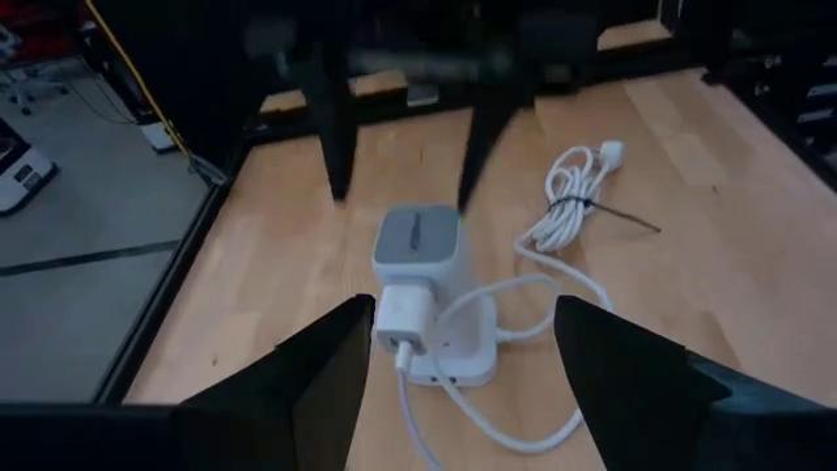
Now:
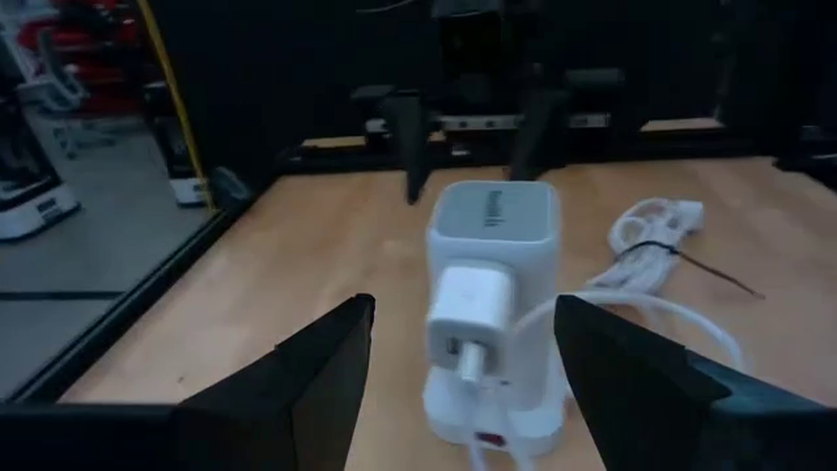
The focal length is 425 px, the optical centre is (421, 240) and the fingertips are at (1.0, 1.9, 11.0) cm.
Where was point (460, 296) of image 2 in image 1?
[394, 309]
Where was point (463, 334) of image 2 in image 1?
[397, 336]
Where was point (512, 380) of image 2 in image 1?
[451, 341]
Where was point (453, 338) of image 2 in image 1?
[391, 338]
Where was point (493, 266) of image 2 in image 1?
[416, 282]
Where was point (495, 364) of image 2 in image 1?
[422, 350]
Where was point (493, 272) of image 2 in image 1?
[416, 287]
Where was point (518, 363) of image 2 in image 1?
[453, 331]
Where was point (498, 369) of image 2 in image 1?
[428, 354]
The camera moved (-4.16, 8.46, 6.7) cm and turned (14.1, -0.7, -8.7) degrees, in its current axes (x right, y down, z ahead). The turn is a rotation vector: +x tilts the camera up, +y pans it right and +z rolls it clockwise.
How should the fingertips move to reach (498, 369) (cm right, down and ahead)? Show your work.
Same point in image 1: (428, 354)
Lens distortion: small
With the camera's turn undone = (428, 354) rotated by (-14.1, 0.7, 8.7) degrees = (407, 476)
Parallax in y = 476 - 369 = 107 px
Pixels from centre = 476 - 240 = 236 px
Depth = (focal length · move down - pixels from centre · move ahead) / parallax = (425 · 8.46 - 236 · 6.7) / 107 = (3595.5 - 1581.2) / 107 = 2014.3 / 107 = 18.8 cm
Right of the camera = (x - centre x) · depth / focal length = (498 - 421) · 18.8 / 425 = 3.4 cm
Down from the camera = (y - centre y) · depth / focal length = (369 - 240) · 18.8 / 425 = 5.7 cm
Offset = (right, down, depth) - fingertips = (3.4, 5.7, 18.8) - (1.0, 1.9, 11.0) = (2.4, 3.8, 7.8) cm
Between the fingers? no
